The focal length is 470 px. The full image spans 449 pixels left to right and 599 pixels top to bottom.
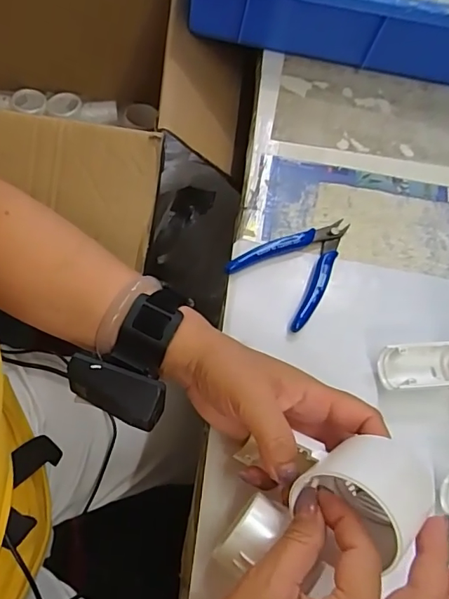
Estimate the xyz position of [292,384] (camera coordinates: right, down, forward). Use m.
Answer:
(0.040, 0.055, 0.301)

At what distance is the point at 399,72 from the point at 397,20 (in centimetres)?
6.5

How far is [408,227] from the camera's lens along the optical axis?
48.4cm

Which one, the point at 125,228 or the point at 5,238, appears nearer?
the point at 5,238

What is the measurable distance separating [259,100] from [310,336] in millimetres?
279

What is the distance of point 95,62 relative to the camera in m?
0.755

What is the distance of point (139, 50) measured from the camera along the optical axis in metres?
0.739

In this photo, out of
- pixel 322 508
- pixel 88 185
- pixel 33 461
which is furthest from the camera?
pixel 88 185

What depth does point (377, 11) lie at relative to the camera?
530mm

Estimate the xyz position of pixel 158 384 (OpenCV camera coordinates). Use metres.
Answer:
(-0.046, 0.059, 0.310)

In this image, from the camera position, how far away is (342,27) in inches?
21.66

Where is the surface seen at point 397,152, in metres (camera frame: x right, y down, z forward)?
(0.165, -0.140, 0.530)

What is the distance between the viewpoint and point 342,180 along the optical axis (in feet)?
1.646

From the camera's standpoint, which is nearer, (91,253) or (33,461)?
(91,253)

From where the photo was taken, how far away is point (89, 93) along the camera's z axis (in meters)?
0.796

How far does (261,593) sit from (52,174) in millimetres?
398

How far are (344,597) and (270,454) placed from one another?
8.1 cm

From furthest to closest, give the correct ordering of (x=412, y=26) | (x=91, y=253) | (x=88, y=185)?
(x=412, y=26) > (x=88, y=185) > (x=91, y=253)

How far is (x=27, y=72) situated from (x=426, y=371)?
732mm

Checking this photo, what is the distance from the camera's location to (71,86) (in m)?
0.786

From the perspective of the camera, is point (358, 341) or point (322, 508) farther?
point (358, 341)

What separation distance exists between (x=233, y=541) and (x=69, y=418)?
11.35 inches

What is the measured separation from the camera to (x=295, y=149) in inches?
20.09
